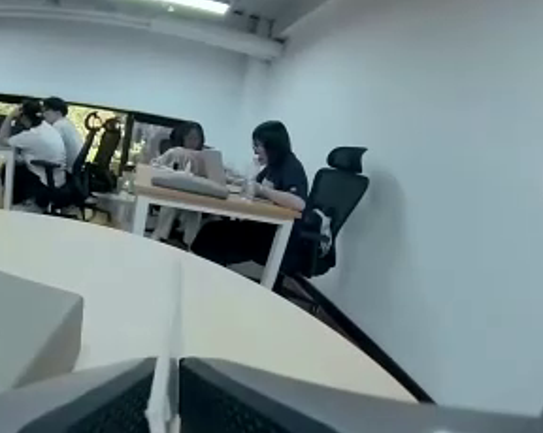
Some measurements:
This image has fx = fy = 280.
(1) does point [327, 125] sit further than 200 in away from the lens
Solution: no
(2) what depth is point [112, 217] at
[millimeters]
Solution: 2724
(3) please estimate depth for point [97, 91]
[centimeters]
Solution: 292.3
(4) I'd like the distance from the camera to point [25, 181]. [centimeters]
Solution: 160.2
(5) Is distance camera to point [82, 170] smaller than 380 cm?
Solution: yes
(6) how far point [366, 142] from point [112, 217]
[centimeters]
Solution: 249.9
